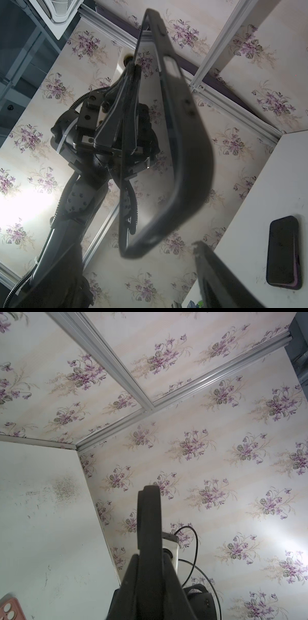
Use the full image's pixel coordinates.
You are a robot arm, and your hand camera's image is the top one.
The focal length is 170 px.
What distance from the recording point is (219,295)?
0.07 meters

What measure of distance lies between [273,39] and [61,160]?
0.79 m

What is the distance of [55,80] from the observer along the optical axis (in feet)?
2.29

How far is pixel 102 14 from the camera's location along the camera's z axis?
0.73m

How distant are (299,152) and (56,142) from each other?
679 millimetres

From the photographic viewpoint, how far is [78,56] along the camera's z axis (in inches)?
27.88

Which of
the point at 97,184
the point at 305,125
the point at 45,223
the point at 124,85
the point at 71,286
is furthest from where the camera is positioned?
the point at 45,223

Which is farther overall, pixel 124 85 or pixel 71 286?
pixel 124 85

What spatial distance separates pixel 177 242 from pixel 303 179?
1.516 ft

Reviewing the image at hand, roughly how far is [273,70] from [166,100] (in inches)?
24.55

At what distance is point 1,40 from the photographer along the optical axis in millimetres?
1989

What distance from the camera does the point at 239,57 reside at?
58.6 centimetres

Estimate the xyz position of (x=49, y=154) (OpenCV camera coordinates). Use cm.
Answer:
(-44.8, 0.0, 69.0)

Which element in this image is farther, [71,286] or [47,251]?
[47,251]

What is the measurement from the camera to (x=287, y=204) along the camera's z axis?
20.17 inches

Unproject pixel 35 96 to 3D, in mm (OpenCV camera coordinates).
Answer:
(-508, -232, 688)

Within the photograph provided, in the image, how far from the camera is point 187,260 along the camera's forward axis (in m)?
0.72
